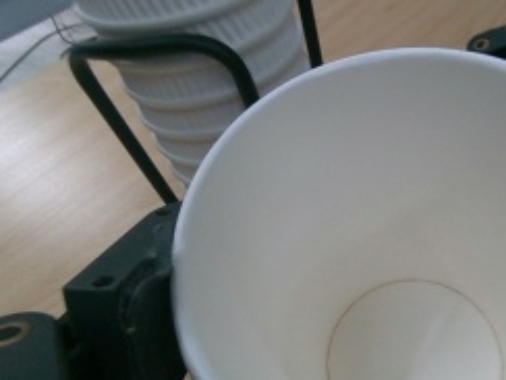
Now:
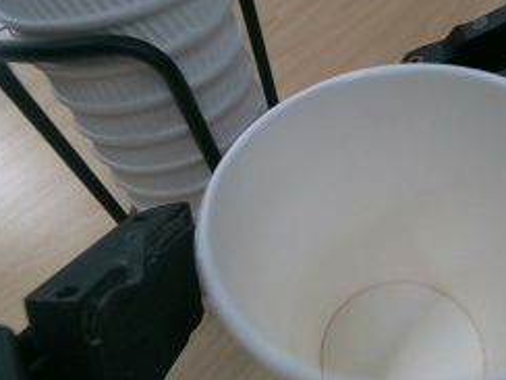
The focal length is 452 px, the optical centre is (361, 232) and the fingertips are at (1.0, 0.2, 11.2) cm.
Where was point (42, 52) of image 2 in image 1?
[121, 51]
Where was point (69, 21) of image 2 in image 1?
[148, 21]
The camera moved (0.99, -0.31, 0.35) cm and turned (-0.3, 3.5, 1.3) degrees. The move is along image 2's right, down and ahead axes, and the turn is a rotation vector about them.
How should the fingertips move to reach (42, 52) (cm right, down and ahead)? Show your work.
Same point in image 1: (121, 51)
Lens distortion: small
Without the rotation = (121, 51) rotated by (0.3, -3.5, -1.3) degrees = (80, 48)
Disparity in x = 80 - 42 = 38 px
Pixels from centre = 80 - 361 = -281 px
Depth = (focal length × move right - pixels from centre × move ahead) / disparity = (452 × 0.99 - (-281) × 0.35) / 38 = (447.48 - (-98.35)) / 38 = 545.83 / 38 = 14.4 cm
Right of the camera ≈ -10.3 cm
Down from the camera ≈ -5.8 cm
From the fingertips = (right, down, depth) - fingertips = (-10.3, -5.8, 14.4) - (1.0, 0.2, 11.2) = (-11.3, -6.0, 3.2) cm
Between the fingers? no
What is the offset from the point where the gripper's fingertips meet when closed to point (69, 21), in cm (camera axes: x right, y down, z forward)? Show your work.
Same point in image 1: (148, 21)
Lens distortion: small
Without the rotation = (148, 21) rotated by (0.3, -3.5, -1.3) degrees = (108, 17)
Disparity in x = 108 - 69 = 39 px
Pixels from centre = 108 - 361 = -253 px
Depth = (focal length × move right - pixels from centre × move ahead) / disparity = (452 × 0.99 - (-253) × 0.35) / 39 = (447.48 - (-88.55)) / 39 = 536.03 / 39 = 13.7 cm
Right of the camera ≈ -9.0 cm
Down from the camera ≈ -6.5 cm
From the fingertips = (right, down, depth) - fingertips = (-9.0, -6.5, 13.7) - (1.0, 0.2, 11.2) = (-10.0, -6.7, 2.5) cm
Between the fingers? no
